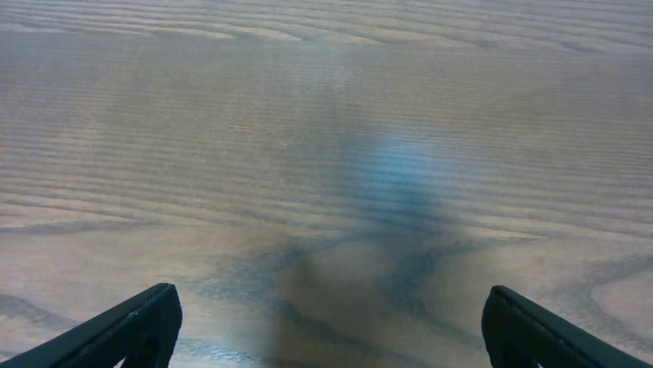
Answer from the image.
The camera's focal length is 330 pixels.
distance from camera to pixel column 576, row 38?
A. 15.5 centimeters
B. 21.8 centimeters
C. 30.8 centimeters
C
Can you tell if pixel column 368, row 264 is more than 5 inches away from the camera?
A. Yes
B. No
A
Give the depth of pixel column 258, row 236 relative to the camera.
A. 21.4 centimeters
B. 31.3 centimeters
A
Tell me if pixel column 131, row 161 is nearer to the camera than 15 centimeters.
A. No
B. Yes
A
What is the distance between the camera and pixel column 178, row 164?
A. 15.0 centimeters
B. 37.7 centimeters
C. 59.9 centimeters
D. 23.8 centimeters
D
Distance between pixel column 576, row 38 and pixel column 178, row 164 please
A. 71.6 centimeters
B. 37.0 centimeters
B
